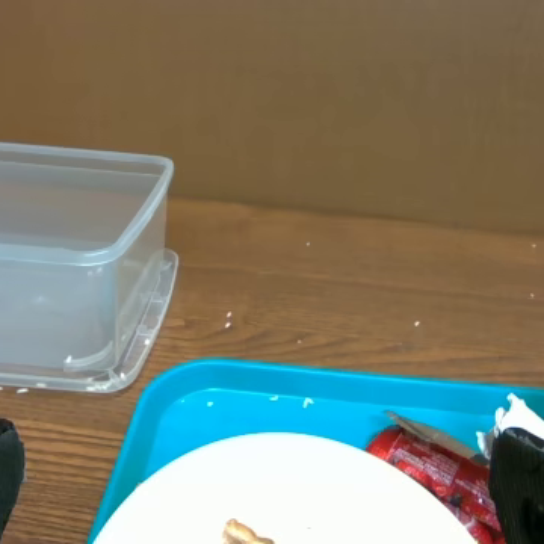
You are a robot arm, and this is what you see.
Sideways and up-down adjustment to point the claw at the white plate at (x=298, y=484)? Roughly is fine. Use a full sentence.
The lateral and vertical move bringing the gripper in line with the white plate is 22 mm to the right and 144 mm down.
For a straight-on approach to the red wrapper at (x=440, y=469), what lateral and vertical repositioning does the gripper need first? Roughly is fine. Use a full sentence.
Depth aside, aligning with the red wrapper at (x=440, y=469) needs a move of 103 mm to the right and 148 mm down.
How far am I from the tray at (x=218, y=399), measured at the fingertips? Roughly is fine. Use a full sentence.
From the fingertips, the distance to the tray at (x=218, y=399) comes to 241 mm.
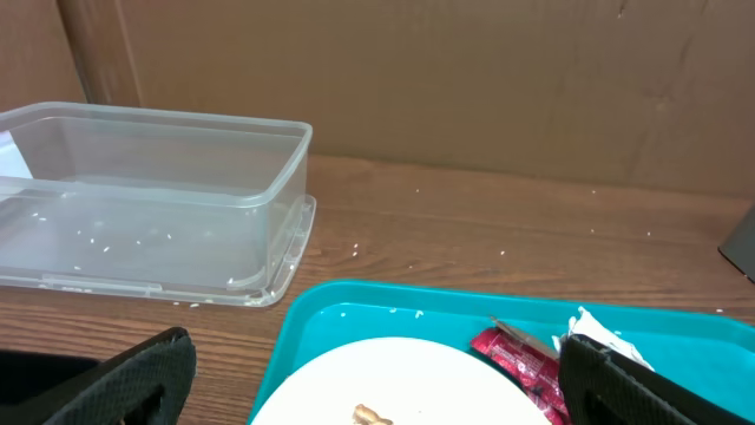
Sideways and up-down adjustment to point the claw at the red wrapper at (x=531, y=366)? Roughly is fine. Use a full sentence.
The lateral and vertical move bringing the gripper in line with the red wrapper at (x=531, y=366) is 109 mm to the right and 144 mm down.
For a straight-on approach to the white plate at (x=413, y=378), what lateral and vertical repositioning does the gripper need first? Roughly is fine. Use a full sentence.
Depth aside, aligning with the white plate needs a move of 24 mm to the right and 144 mm down.
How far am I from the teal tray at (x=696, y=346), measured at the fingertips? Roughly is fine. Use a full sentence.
From the fingertips, the distance to the teal tray comes to 361 mm.
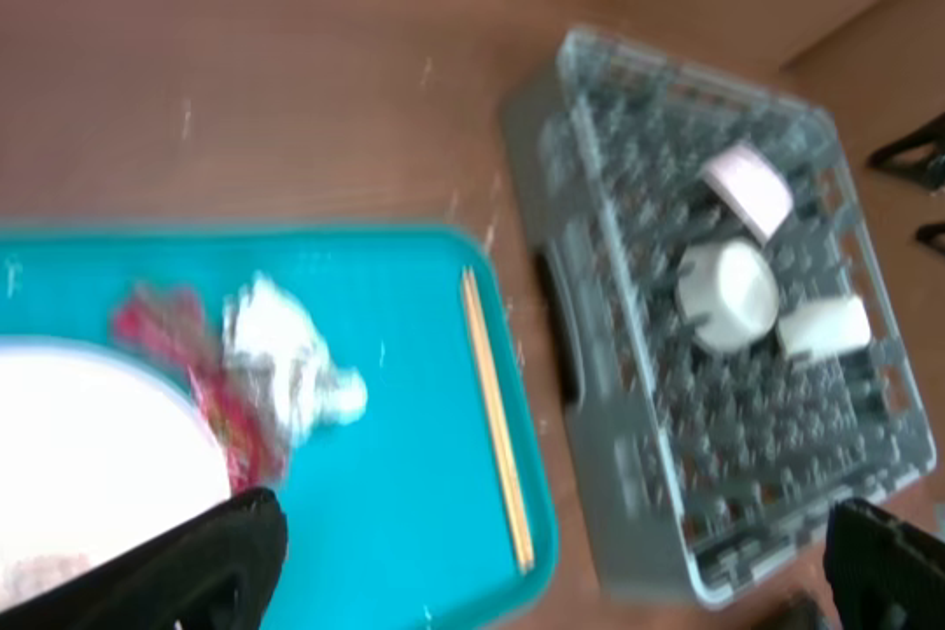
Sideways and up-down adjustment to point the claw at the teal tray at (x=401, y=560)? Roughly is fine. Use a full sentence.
The lateral and vertical move bringing the gripper in line with the teal tray is 107 mm to the left and 252 mm down.
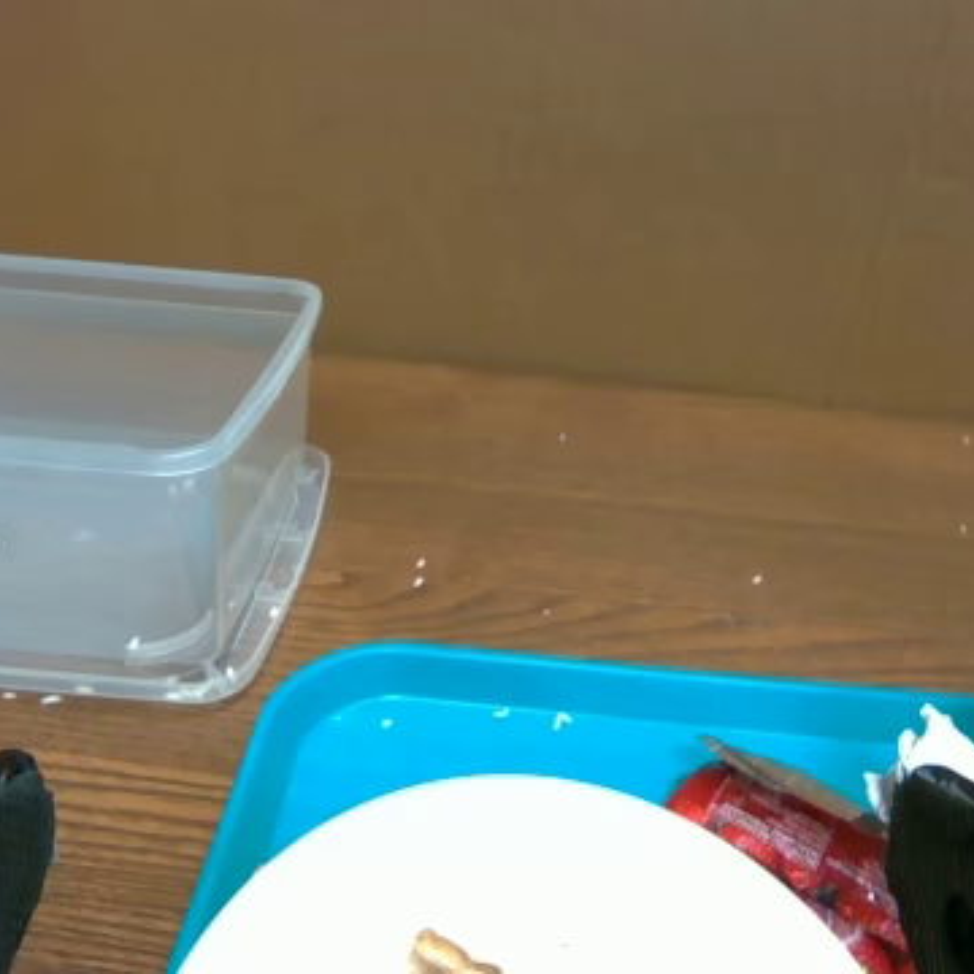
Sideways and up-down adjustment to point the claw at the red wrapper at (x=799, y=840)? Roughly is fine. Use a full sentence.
The lateral and vertical move bringing the gripper in line with the red wrapper at (x=799, y=840) is 103 mm to the right and 149 mm down.
